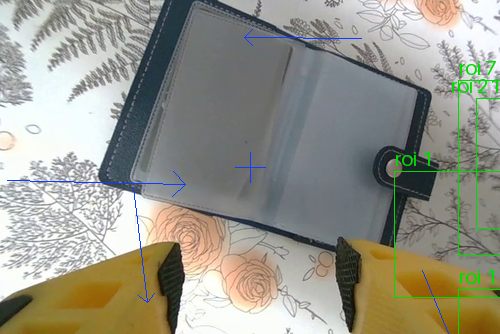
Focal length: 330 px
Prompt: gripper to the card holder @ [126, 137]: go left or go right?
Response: left

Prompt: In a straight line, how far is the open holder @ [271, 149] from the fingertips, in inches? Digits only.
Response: 3.2

